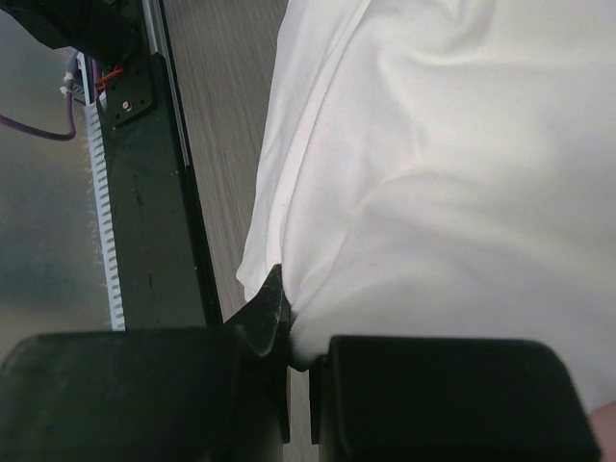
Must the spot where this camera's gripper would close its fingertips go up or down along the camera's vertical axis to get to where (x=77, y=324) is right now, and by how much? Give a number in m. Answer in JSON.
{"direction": "down", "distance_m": 0.093}

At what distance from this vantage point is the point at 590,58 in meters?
0.165

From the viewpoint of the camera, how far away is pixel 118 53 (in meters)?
0.432

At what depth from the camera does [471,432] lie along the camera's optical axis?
3.0cm

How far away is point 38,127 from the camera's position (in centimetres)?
51.9

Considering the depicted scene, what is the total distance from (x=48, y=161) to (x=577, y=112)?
22.69 inches

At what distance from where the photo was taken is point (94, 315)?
16.86 inches

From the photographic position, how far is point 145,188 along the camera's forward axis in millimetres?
419

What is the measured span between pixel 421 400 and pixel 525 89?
171 mm

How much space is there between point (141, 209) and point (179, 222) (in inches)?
2.29

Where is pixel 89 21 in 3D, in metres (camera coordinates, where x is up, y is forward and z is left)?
(0.219, 0.390, 0.230)

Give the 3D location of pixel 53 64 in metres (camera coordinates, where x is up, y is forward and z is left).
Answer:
(0.235, 0.525, 0.360)

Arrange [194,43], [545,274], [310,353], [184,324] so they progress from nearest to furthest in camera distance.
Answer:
[310,353] → [545,274] → [184,324] → [194,43]

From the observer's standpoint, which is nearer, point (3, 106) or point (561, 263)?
point (561, 263)

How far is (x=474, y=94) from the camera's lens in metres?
0.158

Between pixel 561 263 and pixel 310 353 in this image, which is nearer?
pixel 310 353

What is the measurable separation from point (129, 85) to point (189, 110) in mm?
94

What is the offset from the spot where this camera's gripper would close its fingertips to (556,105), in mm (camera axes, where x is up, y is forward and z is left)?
(71, 8, -107)

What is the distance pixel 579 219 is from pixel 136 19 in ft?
1.657

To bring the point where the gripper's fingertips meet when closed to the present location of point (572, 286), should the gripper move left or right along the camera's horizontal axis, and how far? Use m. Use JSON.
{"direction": "right", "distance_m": 0.103}

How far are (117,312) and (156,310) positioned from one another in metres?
0.056

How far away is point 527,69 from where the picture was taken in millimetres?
162

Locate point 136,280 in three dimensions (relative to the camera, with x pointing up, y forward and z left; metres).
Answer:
(-0.054, 0.408, 0.189)

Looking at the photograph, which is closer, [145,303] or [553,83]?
[553,83]

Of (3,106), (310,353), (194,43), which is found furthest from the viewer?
(3,106)

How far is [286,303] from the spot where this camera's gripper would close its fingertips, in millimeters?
45

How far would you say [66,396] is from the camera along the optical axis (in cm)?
3.1
